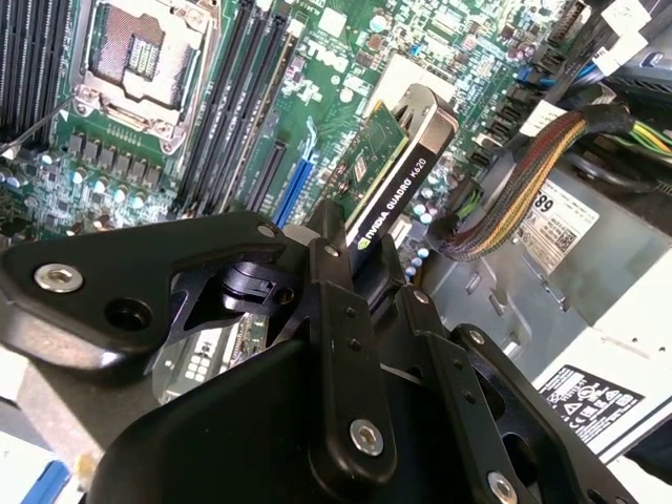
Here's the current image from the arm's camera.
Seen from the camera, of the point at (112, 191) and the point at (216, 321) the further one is the point at (112, 191).
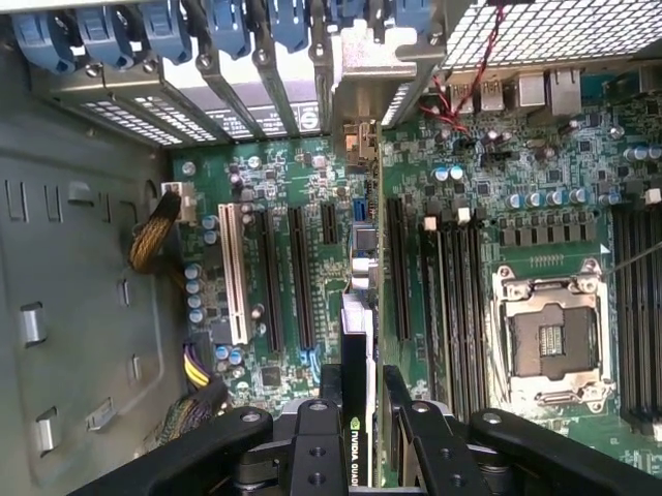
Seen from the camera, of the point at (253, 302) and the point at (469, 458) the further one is the point at (253, 302).
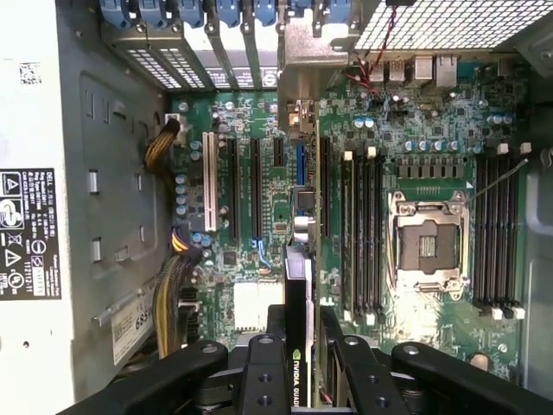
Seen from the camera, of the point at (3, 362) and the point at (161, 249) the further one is the point at (161, 249).
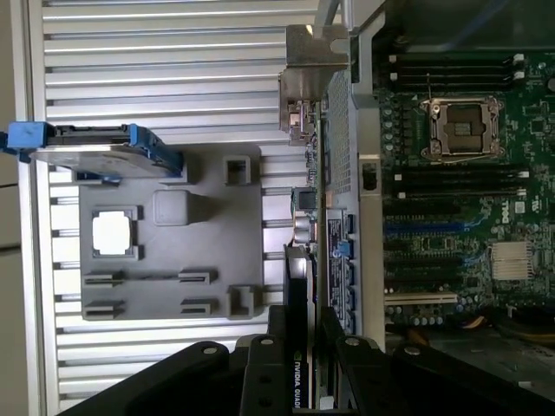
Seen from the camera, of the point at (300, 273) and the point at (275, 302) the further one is the point at (275, 302).
